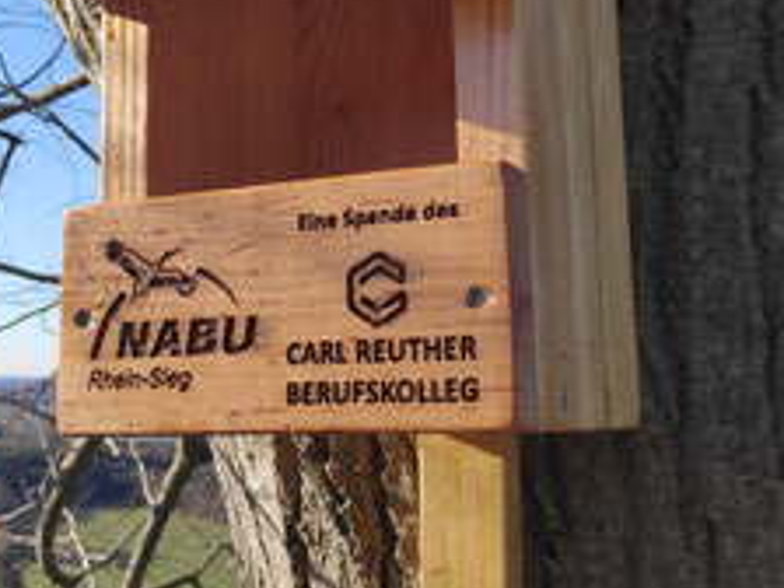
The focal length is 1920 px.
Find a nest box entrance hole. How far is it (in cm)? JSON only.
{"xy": [274, 82], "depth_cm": 104.6}
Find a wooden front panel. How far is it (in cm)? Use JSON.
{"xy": [299, 309], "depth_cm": 88.8}
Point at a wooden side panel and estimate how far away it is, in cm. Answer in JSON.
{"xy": [575, 180], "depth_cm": 90.5}
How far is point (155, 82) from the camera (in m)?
1.00
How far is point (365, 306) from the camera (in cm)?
87.1
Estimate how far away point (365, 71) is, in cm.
103.4
